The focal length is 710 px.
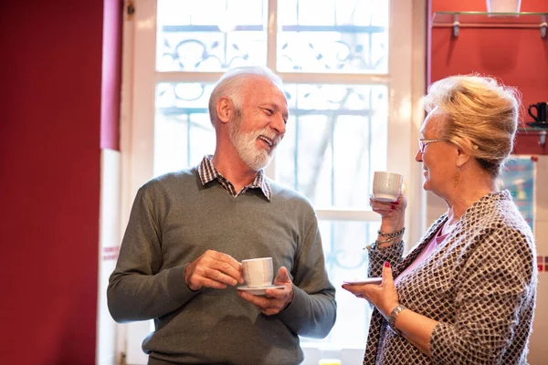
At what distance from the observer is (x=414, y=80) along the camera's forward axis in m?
3.02

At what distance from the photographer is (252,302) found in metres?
1.96

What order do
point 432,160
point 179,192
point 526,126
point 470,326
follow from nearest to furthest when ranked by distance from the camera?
1. point 470,326
2. point 432,160
3. point 179,192
4. point 526,126

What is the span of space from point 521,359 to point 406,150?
1.34 meters

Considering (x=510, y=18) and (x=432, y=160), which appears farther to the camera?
(x=510, y=18)

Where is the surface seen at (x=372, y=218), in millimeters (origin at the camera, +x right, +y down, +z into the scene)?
(417, 153, 3008)

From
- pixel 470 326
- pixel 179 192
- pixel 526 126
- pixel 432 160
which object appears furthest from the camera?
pixel 526 126

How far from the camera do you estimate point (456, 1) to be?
111 inches

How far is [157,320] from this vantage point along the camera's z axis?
2.19 meters

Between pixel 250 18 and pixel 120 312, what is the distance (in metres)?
1.52

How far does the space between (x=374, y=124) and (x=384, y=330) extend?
123 cm

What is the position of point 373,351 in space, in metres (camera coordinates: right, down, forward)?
(0.28, 0.49, 2.03)

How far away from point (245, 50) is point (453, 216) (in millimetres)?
1479

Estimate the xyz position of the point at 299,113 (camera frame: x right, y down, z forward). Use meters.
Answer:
(0.11, -0.30, 3.06)

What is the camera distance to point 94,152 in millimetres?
2877

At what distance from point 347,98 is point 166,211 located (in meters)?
1.15

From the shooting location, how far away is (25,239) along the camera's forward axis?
2.88 metres

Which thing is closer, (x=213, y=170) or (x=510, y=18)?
(x=213, y=170)

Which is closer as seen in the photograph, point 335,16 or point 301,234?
point 301,234

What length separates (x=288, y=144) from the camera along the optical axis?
3.05 meters

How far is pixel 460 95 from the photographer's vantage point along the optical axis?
182 centimetres

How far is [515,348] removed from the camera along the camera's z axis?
1.73 meters

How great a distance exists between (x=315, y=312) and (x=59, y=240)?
3.98ft
